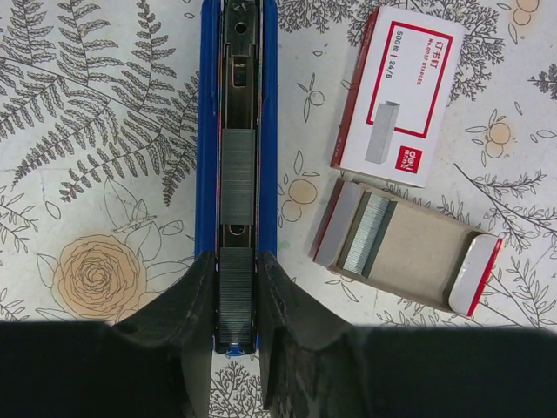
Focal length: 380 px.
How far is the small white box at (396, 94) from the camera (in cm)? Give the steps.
Physical size ≈ 4.0 cm
Edges: (352, 83), (444, 107)
Apparent size = √((444 − 352)² + (107 − 83)²) = 95 px
Distance from the camera = focal length × physical size / apparent size = 380 × 4.0 / 95 = 16.0 cm
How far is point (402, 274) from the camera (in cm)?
17.1
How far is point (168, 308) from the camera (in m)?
0.086
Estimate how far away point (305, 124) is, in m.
0.166
